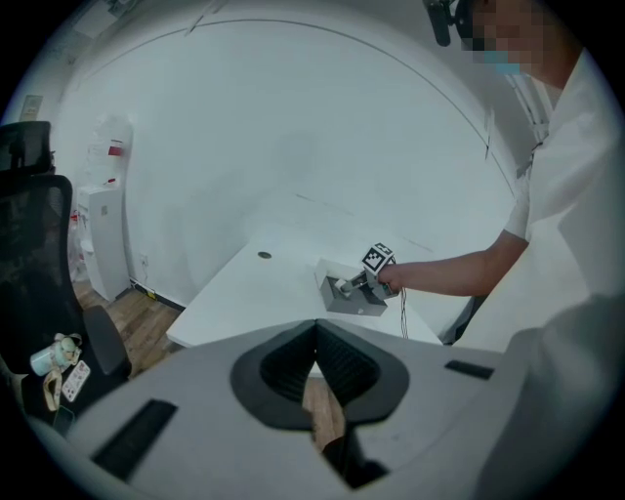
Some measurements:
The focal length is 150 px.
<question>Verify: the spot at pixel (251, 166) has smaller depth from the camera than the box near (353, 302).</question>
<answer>no</answer>
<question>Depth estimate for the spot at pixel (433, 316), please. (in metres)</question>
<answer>1.13 metres</answer>
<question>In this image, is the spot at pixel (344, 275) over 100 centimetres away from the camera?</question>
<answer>no</answer>
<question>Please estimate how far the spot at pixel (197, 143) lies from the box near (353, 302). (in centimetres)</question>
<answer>104 centimetres</answer>
